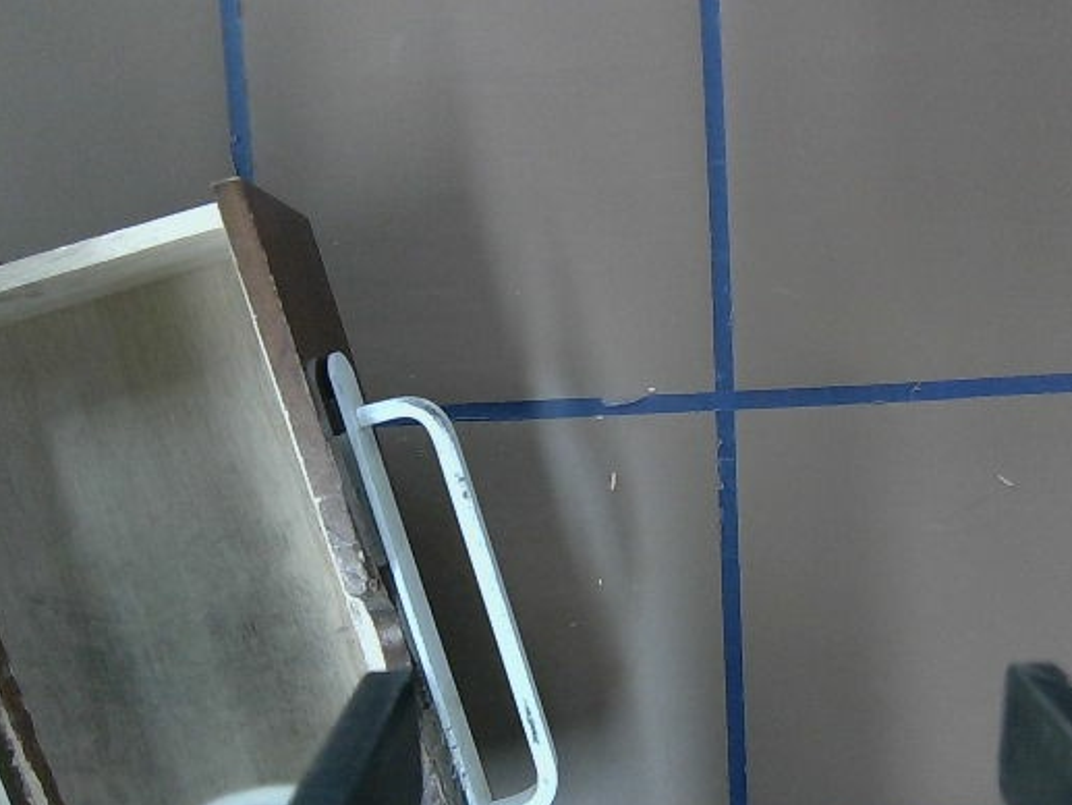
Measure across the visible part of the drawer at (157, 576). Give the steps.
True size ≈ 22.0 cm
Opposite edges: (92, 239), (201, 803)
Size in pixels = √((201 − 92)² + (803 − 239)²) = 574 px
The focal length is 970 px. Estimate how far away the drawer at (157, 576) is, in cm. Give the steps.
Depth = focal length × true size / size in pixels = 970 × 22.0 / 574 = 37.2 cm
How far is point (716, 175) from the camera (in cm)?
48.2
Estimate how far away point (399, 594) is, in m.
0.338
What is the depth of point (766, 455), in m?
0.498
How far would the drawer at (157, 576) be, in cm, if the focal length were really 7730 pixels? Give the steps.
Depth = focal length × true size / size in pixels = 7730 × 22.0 / 574 = 296.3 cm
